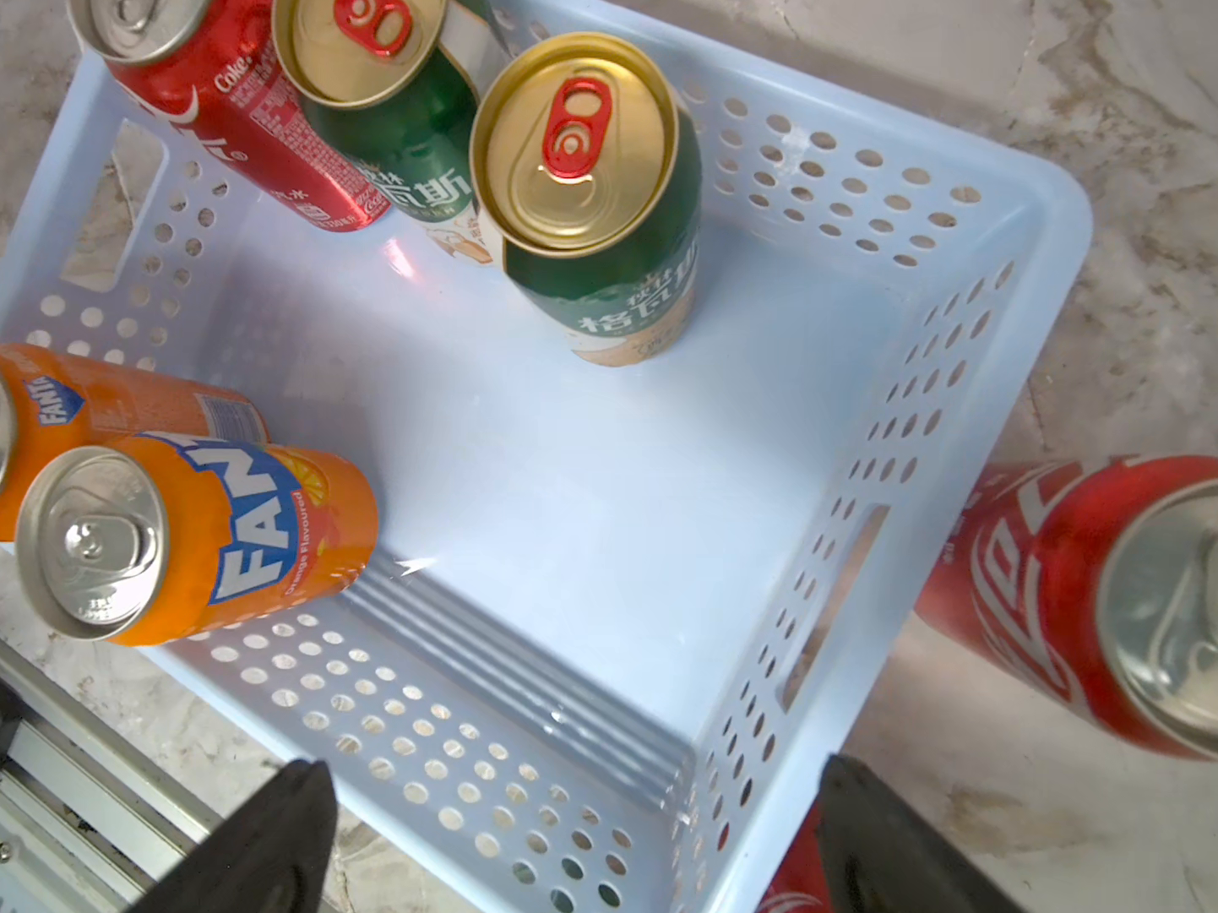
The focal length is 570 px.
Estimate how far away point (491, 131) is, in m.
0.152
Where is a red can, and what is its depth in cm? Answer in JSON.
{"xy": [1176, 590], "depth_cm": 11.9}
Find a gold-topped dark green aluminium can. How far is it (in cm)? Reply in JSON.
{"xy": [584, 147], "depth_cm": 14.4}
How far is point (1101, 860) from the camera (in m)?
0.215
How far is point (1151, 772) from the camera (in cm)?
21.2
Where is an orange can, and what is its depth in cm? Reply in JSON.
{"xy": [179, 535], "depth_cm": 16.8}
